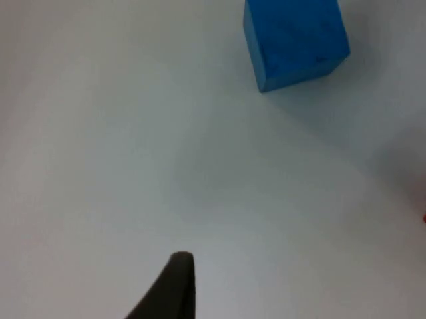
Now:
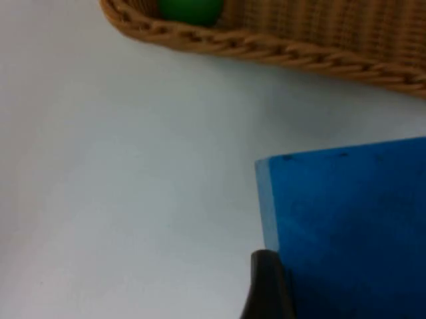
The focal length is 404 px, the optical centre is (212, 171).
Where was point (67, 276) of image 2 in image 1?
[72, 119]
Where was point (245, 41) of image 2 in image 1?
out of view
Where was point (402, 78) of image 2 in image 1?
out of view
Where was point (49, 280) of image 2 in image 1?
[55, 123]
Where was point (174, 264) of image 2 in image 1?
[179, 106]
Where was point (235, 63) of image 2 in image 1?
out of view
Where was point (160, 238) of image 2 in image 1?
[164, 81]
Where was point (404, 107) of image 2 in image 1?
out of view
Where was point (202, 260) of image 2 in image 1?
[207, 102]
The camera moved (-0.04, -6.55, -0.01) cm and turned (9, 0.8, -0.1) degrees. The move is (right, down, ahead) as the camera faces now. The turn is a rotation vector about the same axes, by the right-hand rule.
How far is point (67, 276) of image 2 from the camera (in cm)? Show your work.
Match in image 1: (72, 119)
Lens distortion: small
Without the rotation = (72, 119) rotated by (-9, -0.8, 0.1) degrees = (67, 182)
Parallax in y = 182 - 276 = -94 px
Pixels from centre = 182 - 171 = 11 px
Depth = (focal length × move down - pixels from centre × move ahead) / parallax = (404 × (-6.55) - 11 × (-0.01)) / (-94) = (-2646.2 - (-0.11)) / (-94) = -2646.09 / (-94) = 28.1 cm
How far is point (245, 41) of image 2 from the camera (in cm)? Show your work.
Match in image 1: out of view, so can't triangulate
Estimated depth ≈ 24.3 cm
